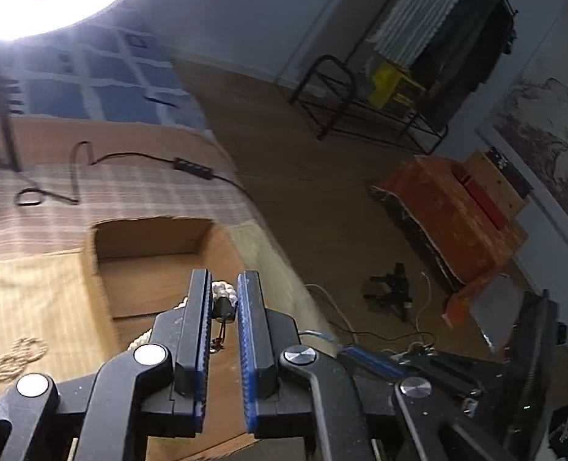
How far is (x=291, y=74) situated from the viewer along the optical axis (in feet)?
7.097

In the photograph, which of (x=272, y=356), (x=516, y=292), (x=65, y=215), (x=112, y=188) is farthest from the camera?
(x=516, y=292)

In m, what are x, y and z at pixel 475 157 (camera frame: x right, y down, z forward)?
(1.013, -0.343, 1.764)

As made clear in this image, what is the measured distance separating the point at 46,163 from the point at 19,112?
0.142m

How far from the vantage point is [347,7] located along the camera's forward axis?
6.350 ft

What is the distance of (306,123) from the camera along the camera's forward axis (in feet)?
6.492

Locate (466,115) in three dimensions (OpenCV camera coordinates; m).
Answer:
(1.647, -0.947, 2.936)

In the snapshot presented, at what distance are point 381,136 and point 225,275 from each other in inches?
94.81

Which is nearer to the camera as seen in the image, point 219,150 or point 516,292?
point 219,150

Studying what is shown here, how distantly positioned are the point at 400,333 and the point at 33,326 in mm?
1147

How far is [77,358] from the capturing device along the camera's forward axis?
1.018ft

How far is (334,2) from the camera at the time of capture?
6.115ft

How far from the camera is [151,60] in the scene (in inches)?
33.35

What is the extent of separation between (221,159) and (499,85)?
301.9 centimetres

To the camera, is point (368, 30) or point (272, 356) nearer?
point (272, 356)

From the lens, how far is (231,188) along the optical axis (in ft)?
2.082

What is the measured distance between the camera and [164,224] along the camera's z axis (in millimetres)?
417

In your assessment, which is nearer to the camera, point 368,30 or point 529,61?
point 368,30

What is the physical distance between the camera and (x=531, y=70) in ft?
8.080

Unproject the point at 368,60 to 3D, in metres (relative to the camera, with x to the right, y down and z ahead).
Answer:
(0.579, -1.074, 2.220)

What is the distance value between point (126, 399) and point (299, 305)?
1.574 ft

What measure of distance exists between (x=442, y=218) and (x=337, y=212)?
0.503 meters

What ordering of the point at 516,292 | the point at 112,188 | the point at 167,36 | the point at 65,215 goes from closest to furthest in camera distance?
the point at 65,215 → the point at 112,188 → the point at 167,36 → the point at 516,292
